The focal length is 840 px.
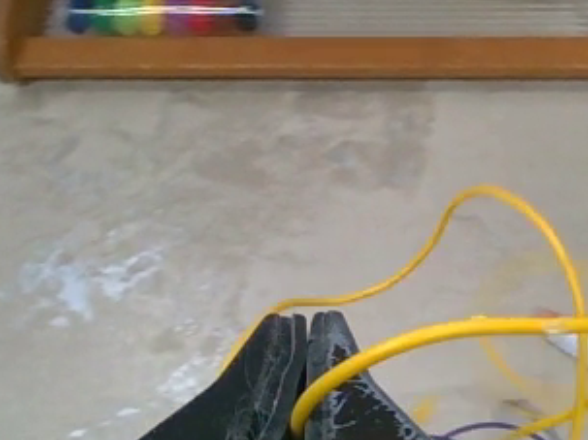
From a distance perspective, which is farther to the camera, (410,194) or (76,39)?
(76,39)

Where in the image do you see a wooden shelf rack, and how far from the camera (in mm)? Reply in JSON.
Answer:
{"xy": [488, 59], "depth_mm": 404}

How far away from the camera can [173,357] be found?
38.1 centimetres

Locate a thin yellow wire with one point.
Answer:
[526, 326]

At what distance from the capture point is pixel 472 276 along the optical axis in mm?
382

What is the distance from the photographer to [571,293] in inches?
14.65

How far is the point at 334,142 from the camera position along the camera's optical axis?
0.420 m

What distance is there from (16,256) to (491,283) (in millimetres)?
226

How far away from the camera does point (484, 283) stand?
38.0cm

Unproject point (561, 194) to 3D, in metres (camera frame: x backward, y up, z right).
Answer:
(-0.395, 0.012, 0.130)

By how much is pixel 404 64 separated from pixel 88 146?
166 mm

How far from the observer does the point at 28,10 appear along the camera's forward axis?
0.436m

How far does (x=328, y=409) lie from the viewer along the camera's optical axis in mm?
97

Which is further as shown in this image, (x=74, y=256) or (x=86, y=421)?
(x=74, y=256)

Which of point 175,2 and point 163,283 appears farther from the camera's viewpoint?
point 175,2

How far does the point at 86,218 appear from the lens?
0.416 meters

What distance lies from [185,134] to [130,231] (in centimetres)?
5.8

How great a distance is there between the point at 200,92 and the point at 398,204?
122 mm

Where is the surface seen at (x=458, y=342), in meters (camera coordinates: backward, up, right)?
(-0.370, -0.054, 0.074)
